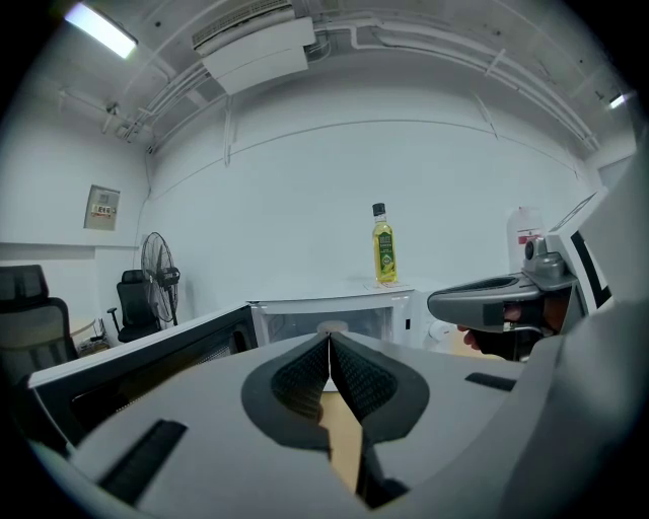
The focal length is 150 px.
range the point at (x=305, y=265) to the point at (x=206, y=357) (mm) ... 845
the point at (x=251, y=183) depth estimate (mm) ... 1068
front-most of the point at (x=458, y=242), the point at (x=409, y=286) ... point at (x=409, y=286)
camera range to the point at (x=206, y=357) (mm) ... 175
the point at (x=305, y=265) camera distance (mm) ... 1011
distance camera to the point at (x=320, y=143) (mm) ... 995
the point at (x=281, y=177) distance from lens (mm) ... 1034
